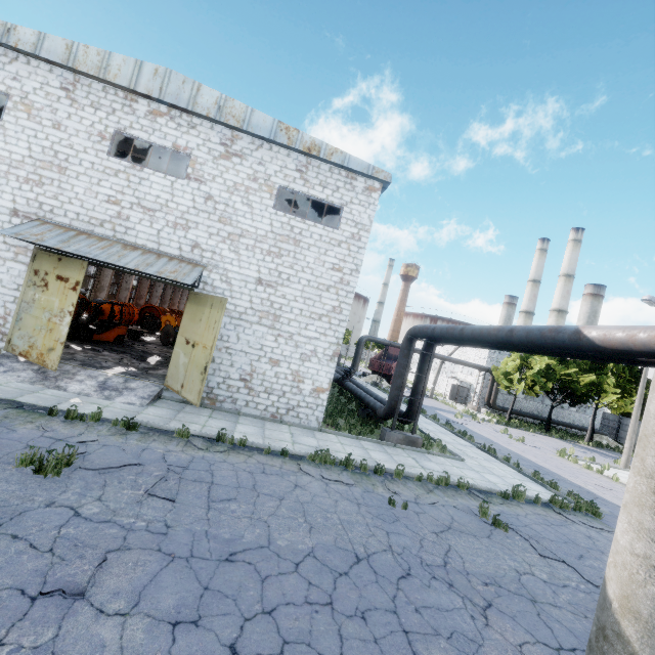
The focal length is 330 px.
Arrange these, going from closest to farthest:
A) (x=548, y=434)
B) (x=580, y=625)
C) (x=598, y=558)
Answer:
1. (x=580, y=625)
2. (x=598, y=558)
3. (x=548, y=434)

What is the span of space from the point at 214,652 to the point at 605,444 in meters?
45.6

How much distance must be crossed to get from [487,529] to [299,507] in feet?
16.9

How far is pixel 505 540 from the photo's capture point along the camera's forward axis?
26.8ft

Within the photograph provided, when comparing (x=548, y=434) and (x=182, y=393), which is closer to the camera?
(x=182, y=393)

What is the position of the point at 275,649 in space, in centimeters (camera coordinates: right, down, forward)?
(-62, 386, 392)

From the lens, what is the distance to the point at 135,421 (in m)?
9.41

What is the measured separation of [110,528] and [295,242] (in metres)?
11.1

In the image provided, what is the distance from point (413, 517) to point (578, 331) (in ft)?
18.8

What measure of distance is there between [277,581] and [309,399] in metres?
8.98

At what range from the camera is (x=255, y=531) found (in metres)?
6.02

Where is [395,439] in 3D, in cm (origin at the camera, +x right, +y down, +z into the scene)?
(294, 485, 1416)

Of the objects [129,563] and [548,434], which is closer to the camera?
[129,563]

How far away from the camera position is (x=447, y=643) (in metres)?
4.66

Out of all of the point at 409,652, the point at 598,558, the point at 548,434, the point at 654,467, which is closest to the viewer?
the point at 654,467

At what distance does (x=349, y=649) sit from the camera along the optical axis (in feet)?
13.7

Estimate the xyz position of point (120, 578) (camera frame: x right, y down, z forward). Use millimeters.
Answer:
(-2739, 3320, 4328)

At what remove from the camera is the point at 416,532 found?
7461 mm

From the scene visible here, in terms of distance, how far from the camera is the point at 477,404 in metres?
37.9

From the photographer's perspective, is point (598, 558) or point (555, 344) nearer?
point (555, 344)

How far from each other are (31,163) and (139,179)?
367 cm

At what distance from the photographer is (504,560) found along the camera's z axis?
725cm

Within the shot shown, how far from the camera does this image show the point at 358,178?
14.2 metres
